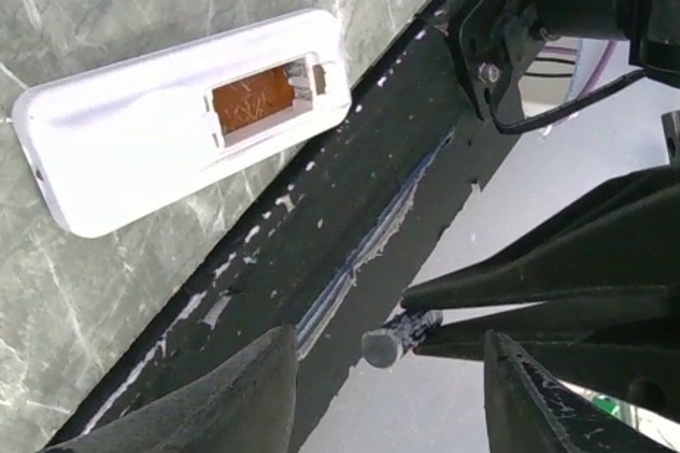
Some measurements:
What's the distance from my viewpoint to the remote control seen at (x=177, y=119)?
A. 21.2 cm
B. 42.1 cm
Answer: A
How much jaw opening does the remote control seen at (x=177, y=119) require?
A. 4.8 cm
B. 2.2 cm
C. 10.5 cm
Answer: A
